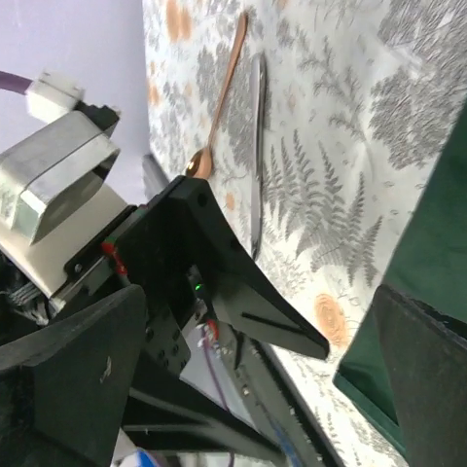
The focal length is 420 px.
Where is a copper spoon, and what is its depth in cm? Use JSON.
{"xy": [201, 162], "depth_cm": 45.4}
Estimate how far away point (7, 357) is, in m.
0.08
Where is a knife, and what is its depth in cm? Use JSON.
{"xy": [259, 63], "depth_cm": 31.0}
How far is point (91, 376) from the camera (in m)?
0.10
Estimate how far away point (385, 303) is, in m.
0.13
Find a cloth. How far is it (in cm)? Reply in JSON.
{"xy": [374, 60], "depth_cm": 21.5}
